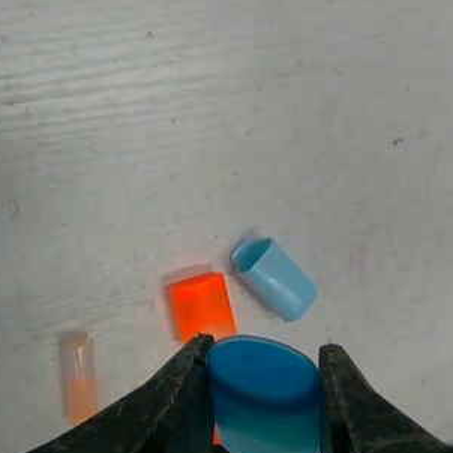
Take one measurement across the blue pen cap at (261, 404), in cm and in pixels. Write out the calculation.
True span ≈ 1.8 cm
Edges: (213, 404), (320, 404)
Apparent span = 320 - 213 = 107 px
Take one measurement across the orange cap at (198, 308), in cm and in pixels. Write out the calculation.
True span ≈ 2.6 cm
Edges: (173, 315), (229, 302)
Apparent span = √((229 - 173)² + (315 - 302)²) = 57 px
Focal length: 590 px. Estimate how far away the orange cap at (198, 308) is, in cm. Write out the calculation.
Depth = focal length · true span / apparent span = 590 · 2.6 / 57 = 26.9 cm
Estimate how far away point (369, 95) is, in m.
0.303
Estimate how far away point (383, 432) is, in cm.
8.7
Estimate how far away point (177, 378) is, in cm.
11.4
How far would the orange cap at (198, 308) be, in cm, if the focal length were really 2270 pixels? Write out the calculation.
Depth = focal length · true span / apparent span = 2270 · 2.6 / 57 = 103.5 cm
